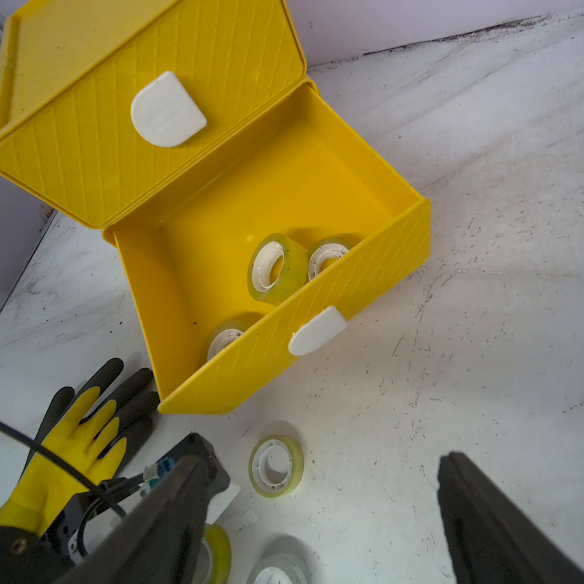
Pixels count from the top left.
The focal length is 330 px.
How far to the left or right of where the gripper is pointing is the thin yellow-green tape roll seen at (x=212, y=562)?
8.1 centimeters to the left
How far to the left or right of where the gripper is pointing is the yellow tape roll seen at (x=271, y=286)?
3.5 centimeters to the left
Determine the axial distance between the fingertips and the thin yellow-green tape roll seen at (x=212, y=562).
approx. 7.0 centimeters
Would the yellow tape roll seen at (x=271, y=286) remain out ahead of the end effector after it moves 10 centimeters forward?
yes
